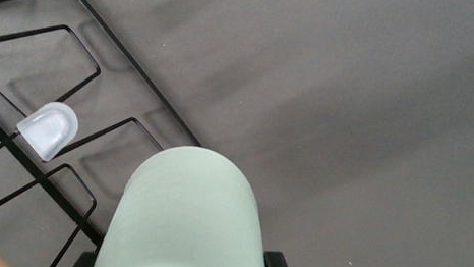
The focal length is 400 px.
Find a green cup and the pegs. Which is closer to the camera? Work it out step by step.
Green cup: at (177, 266), depth ≈ 10.5 cm
Pegs: at (47, 130), depth ≈ 17.3 cm
Compare the depths: 10.5 < 17.3
Answer: green cup
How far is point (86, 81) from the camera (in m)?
0.32
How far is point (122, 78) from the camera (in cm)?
31.7
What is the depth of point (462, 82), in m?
0.31
